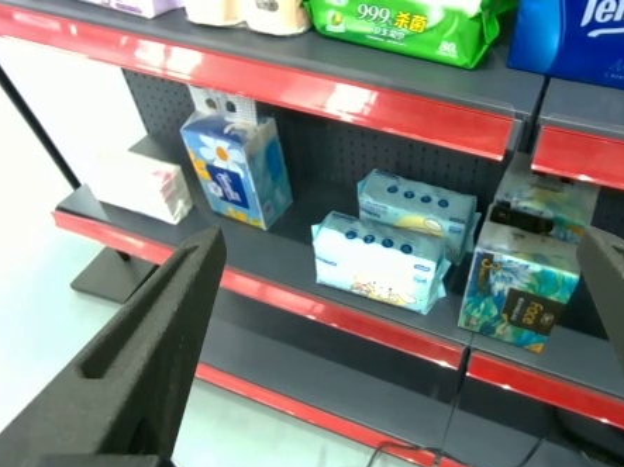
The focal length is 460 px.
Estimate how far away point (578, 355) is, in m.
0.692
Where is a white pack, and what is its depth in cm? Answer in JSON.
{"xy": [138, 186], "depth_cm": 82.6}
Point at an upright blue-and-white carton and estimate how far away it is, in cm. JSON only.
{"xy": [237, 172], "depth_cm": 76.5}
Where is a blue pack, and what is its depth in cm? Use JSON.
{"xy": [619, 34], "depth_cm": 40.3}
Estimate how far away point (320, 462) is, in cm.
104.2
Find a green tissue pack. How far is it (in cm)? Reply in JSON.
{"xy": [399, 21], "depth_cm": 45.8}
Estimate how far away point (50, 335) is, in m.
1.307
